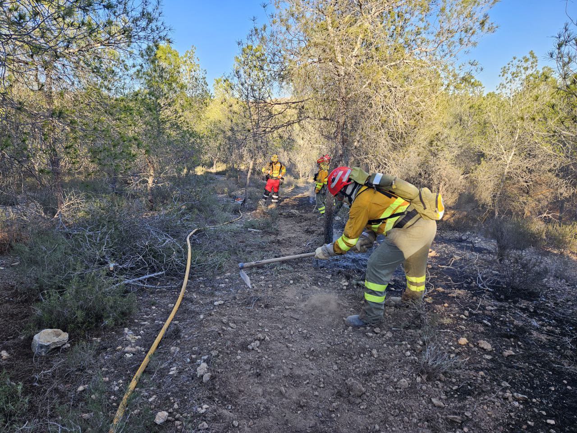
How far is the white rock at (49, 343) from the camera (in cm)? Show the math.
Edges: (32, 351), (67, 332)
Real size ≈ 36.8 cm
Size in the image = √((67 − 32)² + (351 − 332)²) = 40 px
Focal length ≈ 290 px
Distance from the camera = focal length × real size ÷ size in the image = 290 × 36.8 ÷ 40 = 266.8 cm
